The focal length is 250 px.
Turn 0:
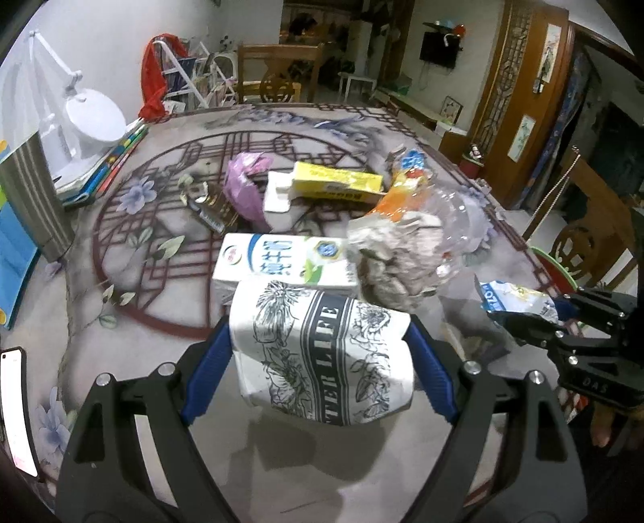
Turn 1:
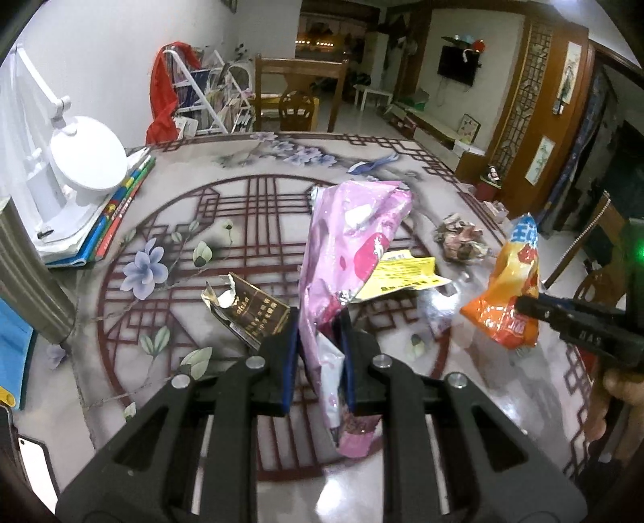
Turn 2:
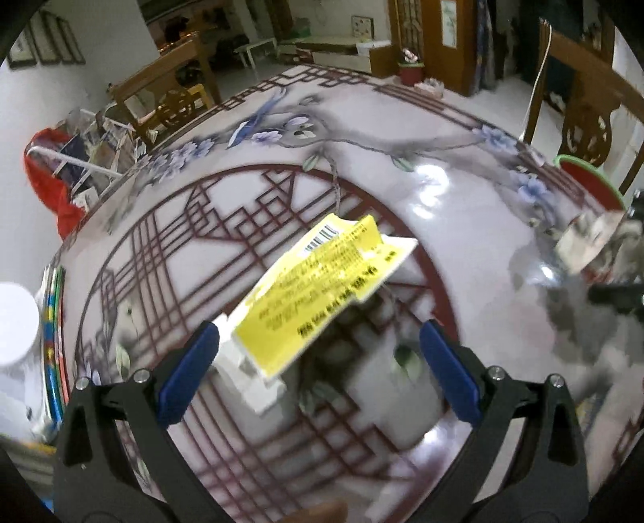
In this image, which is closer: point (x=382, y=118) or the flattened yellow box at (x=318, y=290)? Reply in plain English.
The flattened yellow box at (x=318, y=290), by the look of it.
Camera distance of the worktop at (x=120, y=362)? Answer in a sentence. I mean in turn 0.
The depth is 5.6 inches.
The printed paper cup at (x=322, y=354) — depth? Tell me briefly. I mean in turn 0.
Around 3.6 inches.
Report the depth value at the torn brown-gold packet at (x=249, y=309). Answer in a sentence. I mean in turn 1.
The torn brown-gold packet at (x=249, y=309) sits about 8.6 inches away.
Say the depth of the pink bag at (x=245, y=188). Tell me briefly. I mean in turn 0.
8.1 inches from the camera.
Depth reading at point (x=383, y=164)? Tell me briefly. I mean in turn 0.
About 16.2 inches.
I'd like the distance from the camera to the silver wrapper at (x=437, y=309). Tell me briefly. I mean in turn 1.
Close to 10.2 inches.
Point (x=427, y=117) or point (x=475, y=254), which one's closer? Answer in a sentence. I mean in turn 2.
It's point (x=475, y=254).
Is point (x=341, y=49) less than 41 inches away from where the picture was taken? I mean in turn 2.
nope
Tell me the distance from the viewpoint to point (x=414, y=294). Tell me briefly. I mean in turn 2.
About 6.4 inches from the camera.
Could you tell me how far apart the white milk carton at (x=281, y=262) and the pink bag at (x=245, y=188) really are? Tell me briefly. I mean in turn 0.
Close to 2.9 inches.
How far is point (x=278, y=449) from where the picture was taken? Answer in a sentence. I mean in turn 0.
I'd estimate 5.0 inches.
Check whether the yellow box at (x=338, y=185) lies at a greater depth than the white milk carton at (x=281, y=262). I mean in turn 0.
yep
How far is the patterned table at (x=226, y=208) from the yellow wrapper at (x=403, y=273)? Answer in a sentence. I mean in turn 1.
They're about 10.2 inches apart.
